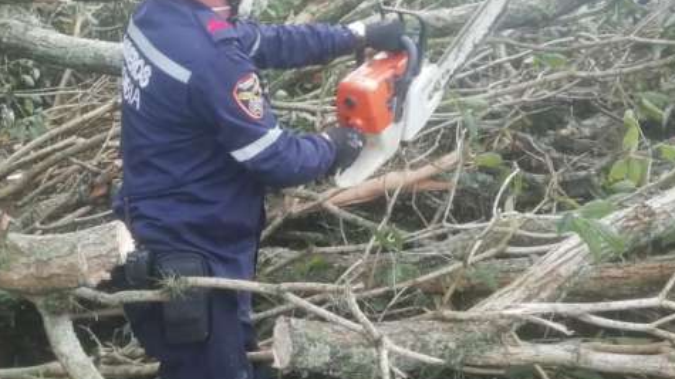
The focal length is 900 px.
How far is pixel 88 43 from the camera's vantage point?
2966 mm

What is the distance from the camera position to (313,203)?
2.96m

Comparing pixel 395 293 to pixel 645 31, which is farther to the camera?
pixel 645 31

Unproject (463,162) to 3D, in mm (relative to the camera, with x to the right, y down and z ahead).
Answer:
(384, -83, 2760)

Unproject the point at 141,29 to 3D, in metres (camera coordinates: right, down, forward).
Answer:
(-0.50, -0.41, 2.29)

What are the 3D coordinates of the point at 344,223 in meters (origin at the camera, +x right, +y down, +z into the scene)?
(0.02, 0.11, 3.06)

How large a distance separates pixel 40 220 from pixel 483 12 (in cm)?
167

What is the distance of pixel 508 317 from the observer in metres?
2.32

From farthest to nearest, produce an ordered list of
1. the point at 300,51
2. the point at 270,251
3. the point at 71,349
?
1. the point at 270,251
2. the point at 300,51
3. the point at 71,349

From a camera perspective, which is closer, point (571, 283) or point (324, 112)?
point (571, 283)

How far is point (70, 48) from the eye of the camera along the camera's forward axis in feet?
9.59

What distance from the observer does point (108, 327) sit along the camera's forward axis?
126 inches

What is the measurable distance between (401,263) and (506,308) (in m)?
0.49

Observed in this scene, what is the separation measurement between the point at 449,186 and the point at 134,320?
1.13 metres

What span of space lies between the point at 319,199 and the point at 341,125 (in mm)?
602

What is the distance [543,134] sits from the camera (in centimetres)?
334

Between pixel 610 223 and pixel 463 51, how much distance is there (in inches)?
25.1

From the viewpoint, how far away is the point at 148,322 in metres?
2.42

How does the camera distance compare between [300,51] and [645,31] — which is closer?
[300,51]

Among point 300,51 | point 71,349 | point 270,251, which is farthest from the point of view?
point 270,251

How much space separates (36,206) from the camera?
3.21 m

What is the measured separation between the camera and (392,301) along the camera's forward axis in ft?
8.60

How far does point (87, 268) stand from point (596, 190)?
1777mm
